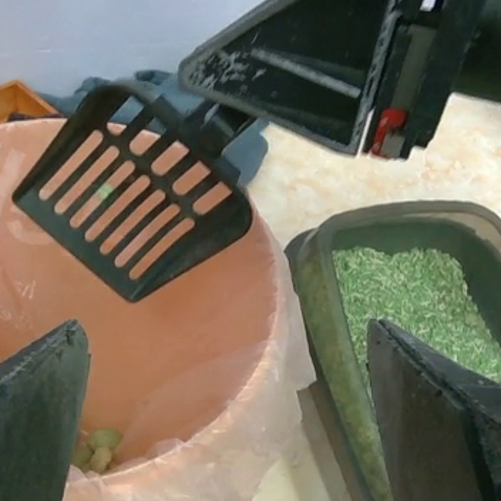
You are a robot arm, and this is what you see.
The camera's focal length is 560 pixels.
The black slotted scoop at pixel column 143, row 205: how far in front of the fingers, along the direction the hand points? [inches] 5.4
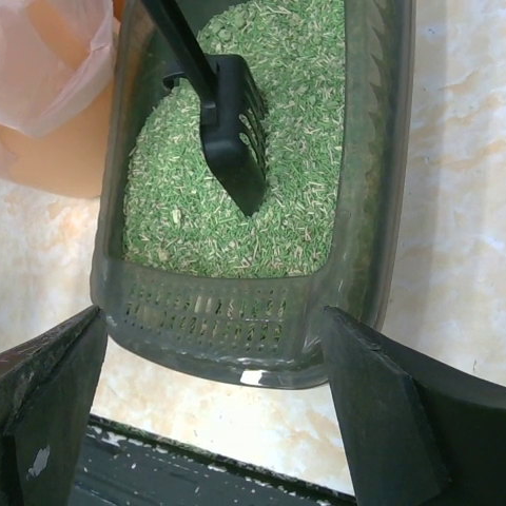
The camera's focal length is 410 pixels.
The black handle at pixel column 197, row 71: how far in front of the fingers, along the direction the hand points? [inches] 6.8
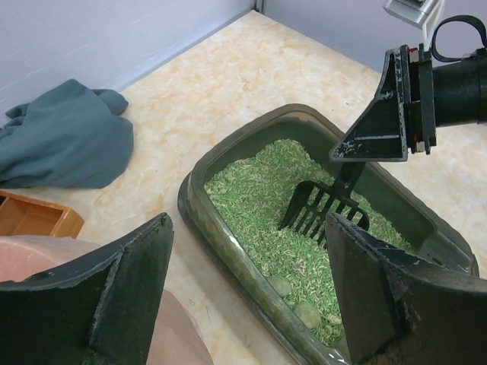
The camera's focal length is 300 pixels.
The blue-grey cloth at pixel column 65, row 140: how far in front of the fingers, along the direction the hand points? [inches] 9.2
